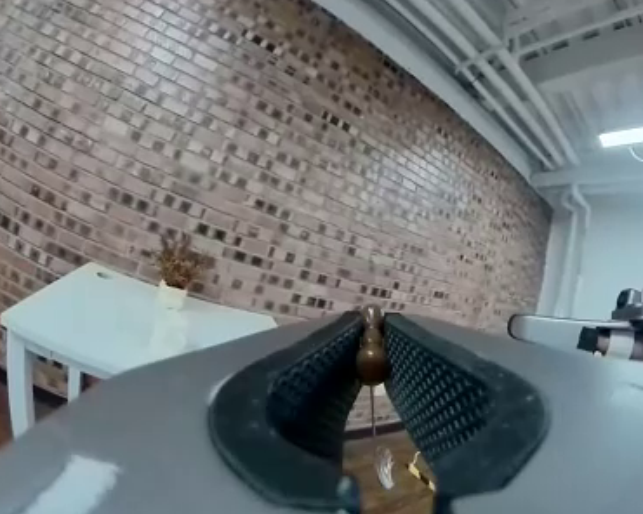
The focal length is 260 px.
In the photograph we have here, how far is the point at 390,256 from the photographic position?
149.1cm

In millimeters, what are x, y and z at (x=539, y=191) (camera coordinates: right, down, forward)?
(2444, -625, 2271)

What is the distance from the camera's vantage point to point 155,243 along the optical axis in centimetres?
101.1

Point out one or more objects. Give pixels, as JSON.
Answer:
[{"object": "spoon", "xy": [372, 351]}]

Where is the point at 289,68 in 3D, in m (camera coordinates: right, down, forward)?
(-0.187, -0.896, 1.061)

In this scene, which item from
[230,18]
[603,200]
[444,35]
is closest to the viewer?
[230,18]

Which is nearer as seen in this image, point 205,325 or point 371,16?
point 205,325

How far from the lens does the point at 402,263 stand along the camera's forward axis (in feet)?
5.037

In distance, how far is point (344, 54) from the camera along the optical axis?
1.149 metres

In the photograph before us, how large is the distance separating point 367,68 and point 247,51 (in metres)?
0.683

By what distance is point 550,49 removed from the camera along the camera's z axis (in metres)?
1.062

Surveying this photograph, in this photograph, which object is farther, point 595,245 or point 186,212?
point 595,245

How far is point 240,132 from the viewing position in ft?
3.449

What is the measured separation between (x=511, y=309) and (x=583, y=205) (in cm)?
135.7

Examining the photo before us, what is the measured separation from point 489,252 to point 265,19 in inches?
89.60

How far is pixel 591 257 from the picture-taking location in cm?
193.1

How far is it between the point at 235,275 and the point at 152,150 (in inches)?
24.55

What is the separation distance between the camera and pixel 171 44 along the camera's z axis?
83.6 centimetres
